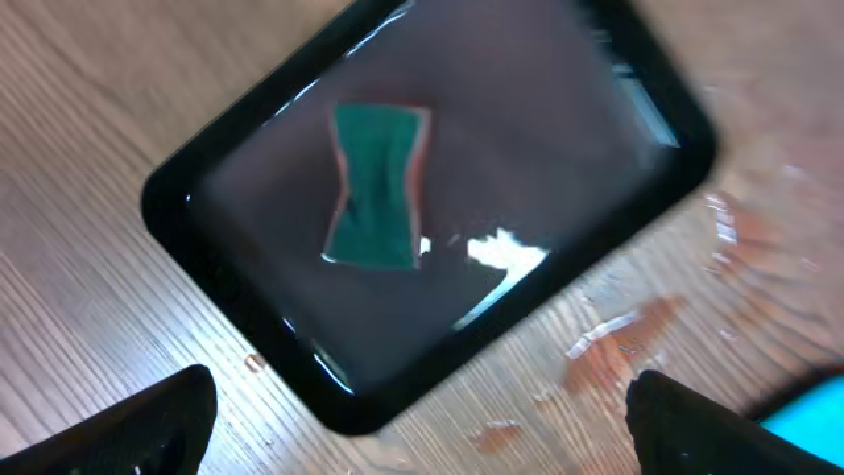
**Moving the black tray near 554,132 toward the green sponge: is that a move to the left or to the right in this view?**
left

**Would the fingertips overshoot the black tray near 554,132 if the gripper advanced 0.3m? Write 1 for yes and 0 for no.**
1

